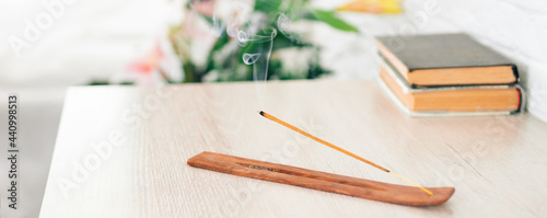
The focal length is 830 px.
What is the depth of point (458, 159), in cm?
83.1
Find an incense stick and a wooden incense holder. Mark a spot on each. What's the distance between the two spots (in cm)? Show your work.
Incense stick: at (340, 150), depth ≈ 79.9 cm
Wooden incense holder: at (322, 180), depth ≈ 78.2 cm
Difference across the image ≈ 3.3 cm
Depth difference = 79.9 - 78.2 = 1.7 cm
Straight-line distance = √(difference across the image² + depth difference²) = √(3.3² + 1.7²) = 3.7 cm
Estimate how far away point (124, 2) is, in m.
1.499
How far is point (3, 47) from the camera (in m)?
1.389
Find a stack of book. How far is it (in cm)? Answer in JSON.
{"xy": [449, 76], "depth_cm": 93.6}
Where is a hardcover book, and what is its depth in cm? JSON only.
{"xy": [451, 98], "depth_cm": 94.3}
